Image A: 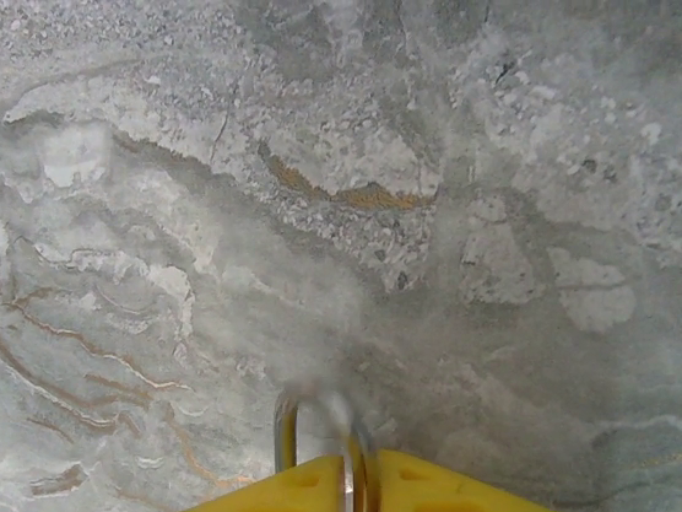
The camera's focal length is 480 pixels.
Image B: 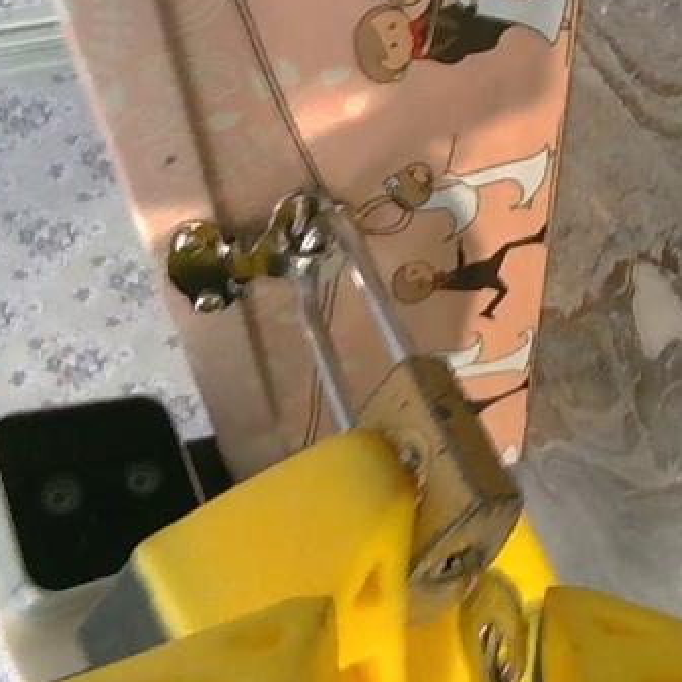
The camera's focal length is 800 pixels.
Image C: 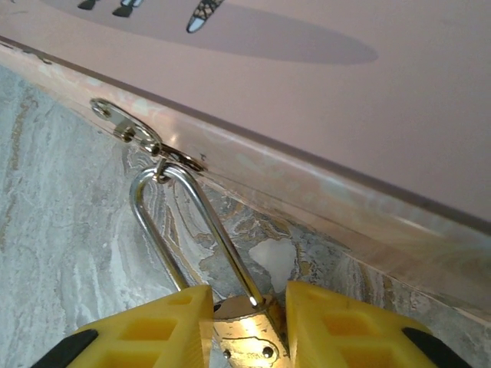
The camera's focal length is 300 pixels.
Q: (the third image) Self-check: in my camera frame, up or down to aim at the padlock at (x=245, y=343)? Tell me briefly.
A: Down, in the camera frame.
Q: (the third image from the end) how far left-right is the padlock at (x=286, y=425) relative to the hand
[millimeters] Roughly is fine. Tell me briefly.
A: Looks like 16 mm left.
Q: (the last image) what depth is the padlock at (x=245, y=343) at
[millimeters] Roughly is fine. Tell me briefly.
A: Somewhere near 96 mm.
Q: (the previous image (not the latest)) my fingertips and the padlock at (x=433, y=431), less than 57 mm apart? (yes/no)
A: yes
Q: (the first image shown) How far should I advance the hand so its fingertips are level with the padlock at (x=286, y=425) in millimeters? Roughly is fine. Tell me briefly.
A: Roughly 16 mm.
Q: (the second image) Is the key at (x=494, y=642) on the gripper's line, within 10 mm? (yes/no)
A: no
